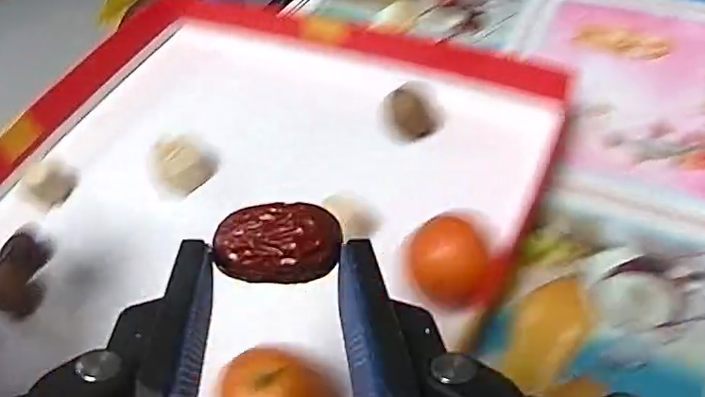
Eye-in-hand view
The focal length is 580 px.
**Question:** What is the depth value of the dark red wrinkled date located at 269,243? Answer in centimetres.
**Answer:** 12.1

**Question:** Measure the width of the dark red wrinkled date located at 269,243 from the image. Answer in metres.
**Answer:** 0.017

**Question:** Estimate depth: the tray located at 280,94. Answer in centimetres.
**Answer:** 30.6

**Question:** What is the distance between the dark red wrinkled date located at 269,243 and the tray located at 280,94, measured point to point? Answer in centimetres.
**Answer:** 18.9

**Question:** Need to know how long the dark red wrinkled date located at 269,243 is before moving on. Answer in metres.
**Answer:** 0.027

